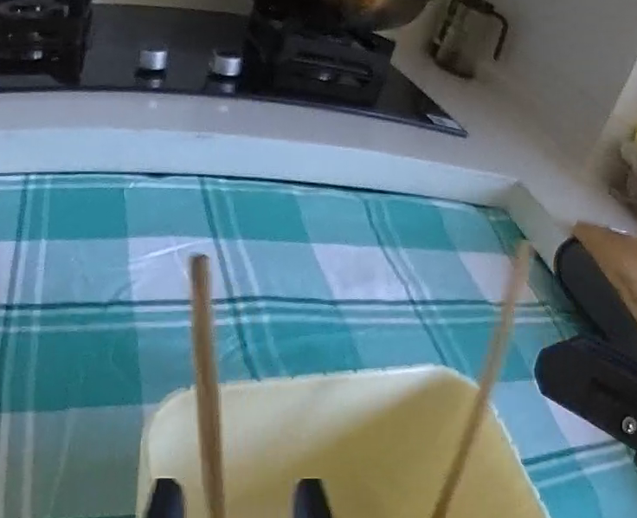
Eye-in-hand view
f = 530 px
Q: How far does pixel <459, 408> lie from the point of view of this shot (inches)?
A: Its depth is about 9.5 in.
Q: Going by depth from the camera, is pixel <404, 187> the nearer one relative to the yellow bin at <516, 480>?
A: no
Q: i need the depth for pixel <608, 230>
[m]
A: The depth is 0.606 m.
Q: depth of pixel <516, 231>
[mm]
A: 663 mm from the camera.
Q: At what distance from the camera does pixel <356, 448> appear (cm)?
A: The camera is 25.3 cm from pixel <356, 448>.
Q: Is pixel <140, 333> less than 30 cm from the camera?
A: no
